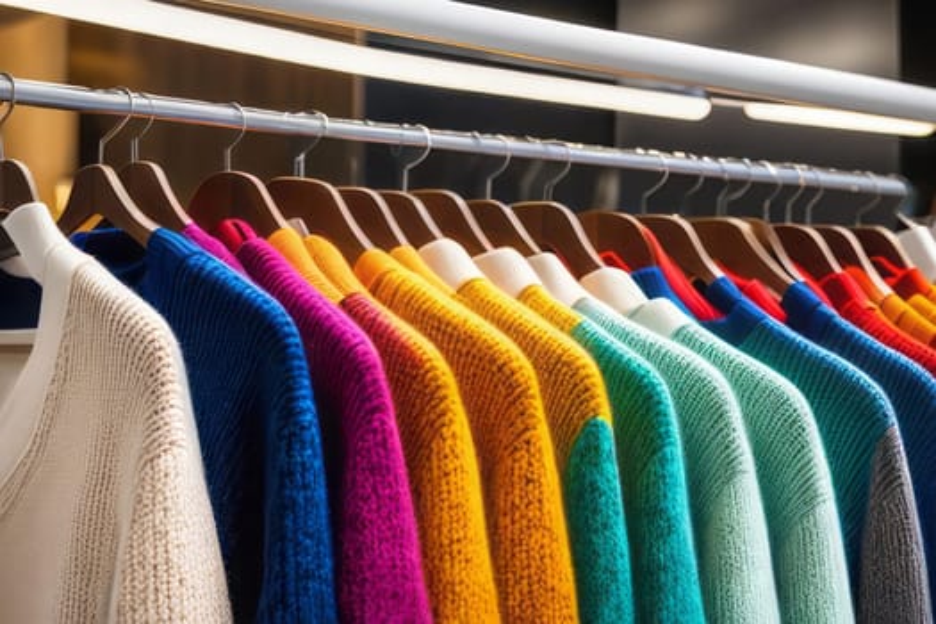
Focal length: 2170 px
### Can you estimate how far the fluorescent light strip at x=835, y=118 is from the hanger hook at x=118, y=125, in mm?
Estimated: 870 millimetres.

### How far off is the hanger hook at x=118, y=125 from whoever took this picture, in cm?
That's 226.6 centimetres.

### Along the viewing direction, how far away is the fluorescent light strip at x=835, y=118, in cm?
The fluorescent light strip at x=835, y=118 sits about 259.7 centimetres away.

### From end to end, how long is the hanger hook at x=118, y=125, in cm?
around 8.1 centimetres

